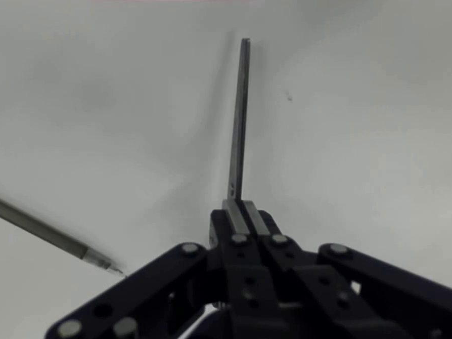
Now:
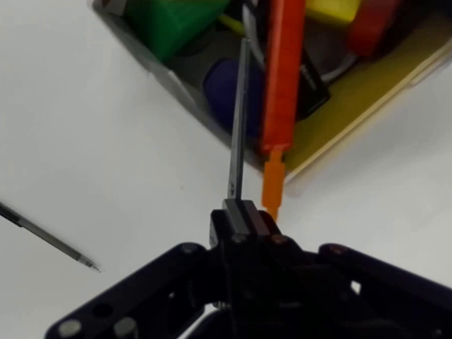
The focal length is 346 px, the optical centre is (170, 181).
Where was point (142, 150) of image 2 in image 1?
[206, 12]
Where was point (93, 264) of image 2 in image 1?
[111, 263]
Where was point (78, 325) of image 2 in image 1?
on the gripper
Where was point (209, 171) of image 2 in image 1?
[357, 52]
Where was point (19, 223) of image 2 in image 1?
out of view
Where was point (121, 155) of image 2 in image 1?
[157, 29]
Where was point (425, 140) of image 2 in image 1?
out of view
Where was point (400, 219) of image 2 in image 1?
out of view
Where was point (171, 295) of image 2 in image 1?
on the gripper
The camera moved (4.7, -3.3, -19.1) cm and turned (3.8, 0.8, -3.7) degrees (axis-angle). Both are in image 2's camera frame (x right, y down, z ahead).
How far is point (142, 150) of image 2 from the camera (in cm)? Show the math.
Same point in image 1: (206, 12)
Lens distortion: small
Without the rotation = (206, 12) rotated by (-3.8, -0.8, 3.7) degrees = (210, 42)
Parallax in y = 42 − 150 = -108 px
Pixels from centre = 42 − 181 = -139 px
Depth = (focal length × move down − pixels from centre × move ahead) / parallax = (346 × (-3.3) − (-139) × (-19.1)) / (-108) = (-1141.8 − 2654.9) / (-108) = -3796.7 / (-108) = 35.2 cm
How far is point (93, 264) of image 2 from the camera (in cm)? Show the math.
Same point in image 1: (111, 263)
Lens distortion: small
Without the rotation = (111, 263) rotated by (-3.8, -0.8, 3.7) degrees = (99, 284)
Parallax in y = 284 − 264 = 20 px
Pixels from centre = 284 − 181 = 103 px
Depth = (focal length × move down − pixels from centre × move ahead) / parallax = (346 × (-3.3) − 103 × (-19.1)) / 20 = (-1141.8 − (-1967.3)) / 20 = 825.5 / 20 = 41.3 cm
